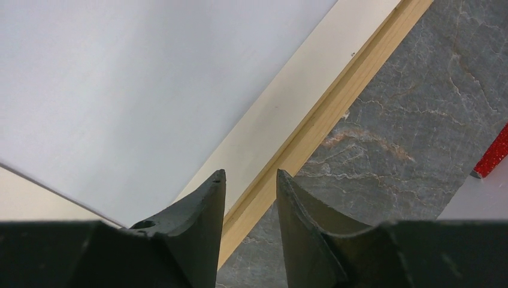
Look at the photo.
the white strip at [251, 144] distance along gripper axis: 1.6 in.
